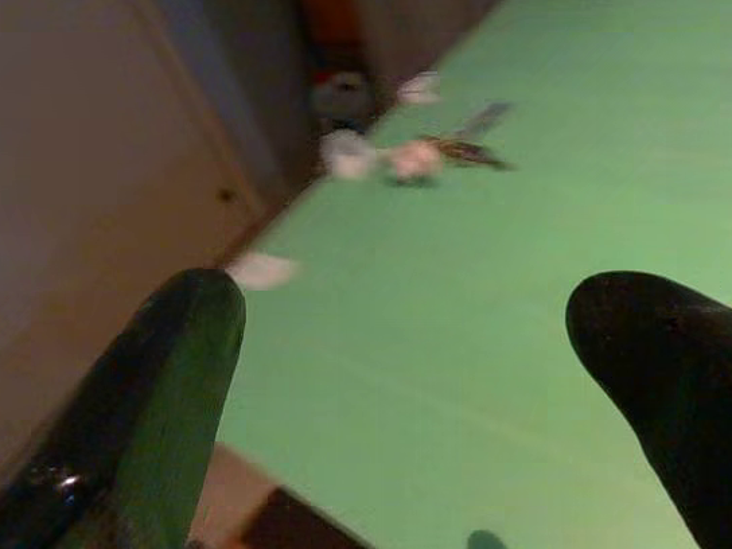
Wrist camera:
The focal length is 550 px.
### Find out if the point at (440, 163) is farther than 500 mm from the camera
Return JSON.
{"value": false}

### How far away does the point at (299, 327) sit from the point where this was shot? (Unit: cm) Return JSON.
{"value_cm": 32.5}

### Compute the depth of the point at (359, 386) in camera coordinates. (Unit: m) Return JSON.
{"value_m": 0.281}

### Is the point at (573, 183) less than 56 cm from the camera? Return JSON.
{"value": true}

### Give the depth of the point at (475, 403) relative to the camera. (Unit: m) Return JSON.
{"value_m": 0.255}

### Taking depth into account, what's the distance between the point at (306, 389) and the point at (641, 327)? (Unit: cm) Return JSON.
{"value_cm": 22.5}

